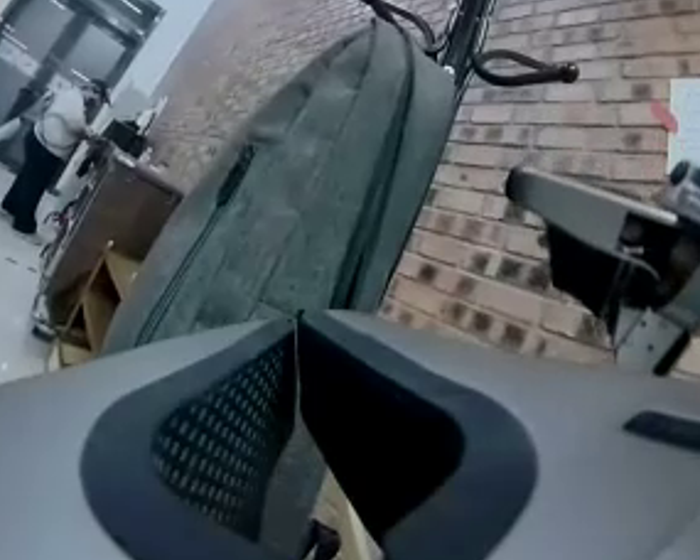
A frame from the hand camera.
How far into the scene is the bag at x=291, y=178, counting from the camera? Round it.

20 centimetres

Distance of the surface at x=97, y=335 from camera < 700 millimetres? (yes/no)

no

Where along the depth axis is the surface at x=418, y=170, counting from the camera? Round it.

22 centimetres

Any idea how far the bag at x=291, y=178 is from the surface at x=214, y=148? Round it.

200 centimetres

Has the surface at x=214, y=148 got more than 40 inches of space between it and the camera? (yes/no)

yes

